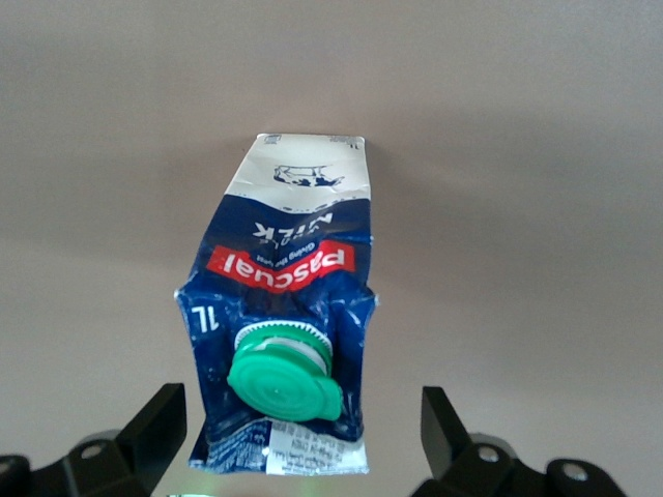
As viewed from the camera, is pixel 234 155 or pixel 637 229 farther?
pixel 637 229

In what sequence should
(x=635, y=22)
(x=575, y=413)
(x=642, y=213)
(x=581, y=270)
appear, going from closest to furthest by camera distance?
(x=635, y=22) → (x=642, y=213) → (x=581, y=270) → (x=575, y=413)

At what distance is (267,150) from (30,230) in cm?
21.8

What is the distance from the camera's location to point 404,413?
0.415 metres

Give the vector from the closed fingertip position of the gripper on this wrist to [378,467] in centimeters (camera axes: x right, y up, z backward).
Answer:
(6.3, -19.4, -30.1)

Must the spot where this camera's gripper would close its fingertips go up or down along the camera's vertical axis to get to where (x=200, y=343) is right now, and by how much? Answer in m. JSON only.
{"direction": "up", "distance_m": 0.032}

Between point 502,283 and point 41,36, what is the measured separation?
0.369m

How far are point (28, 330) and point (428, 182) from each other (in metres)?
0.379

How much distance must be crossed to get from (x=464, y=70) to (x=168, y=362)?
35.5cm

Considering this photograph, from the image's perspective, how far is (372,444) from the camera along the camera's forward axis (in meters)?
0.443

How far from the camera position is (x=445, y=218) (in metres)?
0.304

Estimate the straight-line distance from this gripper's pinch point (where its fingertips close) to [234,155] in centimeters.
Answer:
18.3

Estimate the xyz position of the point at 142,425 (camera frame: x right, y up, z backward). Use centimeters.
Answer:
(-5.8, -5.3, -11.9)

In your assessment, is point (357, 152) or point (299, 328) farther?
point (357, 152)

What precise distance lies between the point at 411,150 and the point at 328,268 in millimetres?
176

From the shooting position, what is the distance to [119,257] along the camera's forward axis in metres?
0.326

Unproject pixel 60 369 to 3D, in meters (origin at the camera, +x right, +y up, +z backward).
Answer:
(-0.270, -0.118, -0.391)

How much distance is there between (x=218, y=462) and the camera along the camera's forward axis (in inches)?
5.17

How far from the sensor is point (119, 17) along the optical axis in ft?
0.788

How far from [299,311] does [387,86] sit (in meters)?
0.190

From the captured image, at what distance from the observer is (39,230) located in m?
0.314

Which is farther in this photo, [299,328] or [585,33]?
[585,33]

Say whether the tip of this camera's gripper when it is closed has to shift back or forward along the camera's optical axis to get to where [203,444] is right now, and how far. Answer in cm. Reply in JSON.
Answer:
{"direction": "back", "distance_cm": 3.4}

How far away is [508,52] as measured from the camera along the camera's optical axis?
0.809 feet

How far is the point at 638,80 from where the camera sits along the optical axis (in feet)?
0.832

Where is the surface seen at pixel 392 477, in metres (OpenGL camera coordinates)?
(0.069, -0.272, -0.474)

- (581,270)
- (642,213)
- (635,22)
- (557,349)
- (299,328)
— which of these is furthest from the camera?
(557,349)
